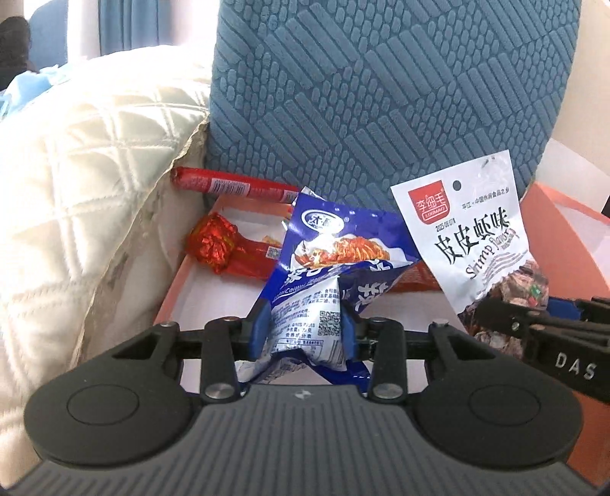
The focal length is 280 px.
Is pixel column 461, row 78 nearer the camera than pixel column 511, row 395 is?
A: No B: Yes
A

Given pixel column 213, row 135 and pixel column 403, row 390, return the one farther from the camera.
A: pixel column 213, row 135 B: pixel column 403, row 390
A

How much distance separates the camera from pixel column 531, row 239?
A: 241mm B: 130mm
A

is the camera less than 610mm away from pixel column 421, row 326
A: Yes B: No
A

